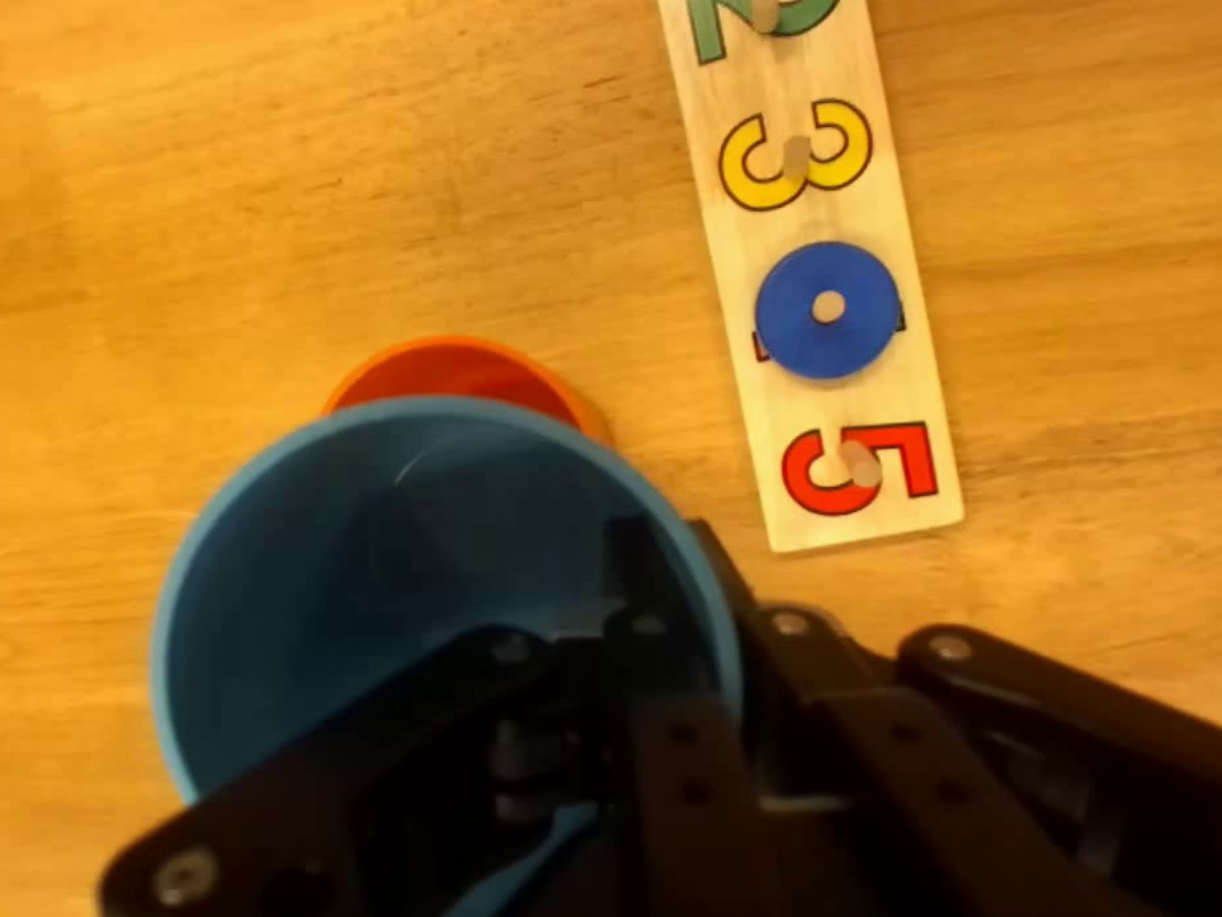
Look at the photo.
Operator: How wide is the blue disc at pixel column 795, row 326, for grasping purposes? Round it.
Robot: Roughly 4 centimeters.
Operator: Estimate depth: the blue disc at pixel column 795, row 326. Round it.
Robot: Roughly 27 centimeters.
